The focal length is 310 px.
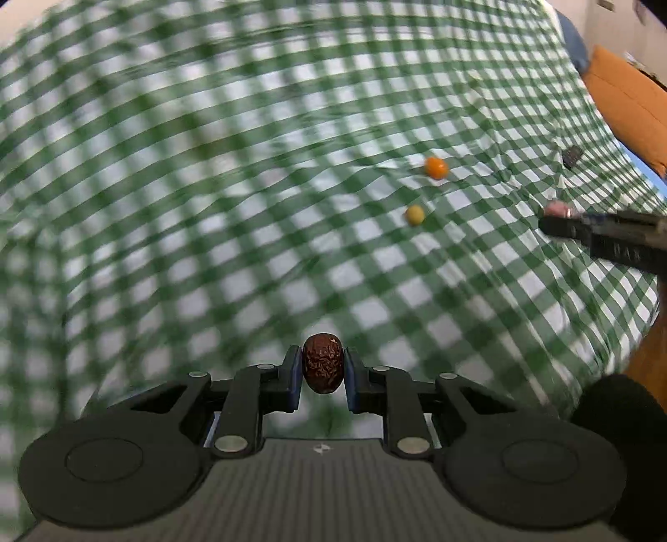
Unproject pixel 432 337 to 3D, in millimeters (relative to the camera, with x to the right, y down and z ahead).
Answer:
(116, 63, 315)

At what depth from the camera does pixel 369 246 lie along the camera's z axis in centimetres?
39.5

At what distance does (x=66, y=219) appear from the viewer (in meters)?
0.372

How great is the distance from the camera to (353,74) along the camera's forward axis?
19.23 inches

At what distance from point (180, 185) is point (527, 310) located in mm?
530

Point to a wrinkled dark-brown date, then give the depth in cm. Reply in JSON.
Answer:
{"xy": [323, 368], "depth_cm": 13.2}

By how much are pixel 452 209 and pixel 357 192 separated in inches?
5.78

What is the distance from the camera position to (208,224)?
0.425 metres

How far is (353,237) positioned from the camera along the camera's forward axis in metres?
0.404

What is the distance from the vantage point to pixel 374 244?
396mm

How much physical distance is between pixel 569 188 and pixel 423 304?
0.455 metres

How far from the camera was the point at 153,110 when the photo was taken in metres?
0.377

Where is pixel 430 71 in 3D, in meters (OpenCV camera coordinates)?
(0.226, -0.440, 0.527)

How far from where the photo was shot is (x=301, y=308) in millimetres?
342

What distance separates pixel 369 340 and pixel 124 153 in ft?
1.489

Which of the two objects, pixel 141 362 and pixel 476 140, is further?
pixel 476 140

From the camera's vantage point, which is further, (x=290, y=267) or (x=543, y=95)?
(x=543, y=95)

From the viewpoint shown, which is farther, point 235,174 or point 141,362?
point 235,174
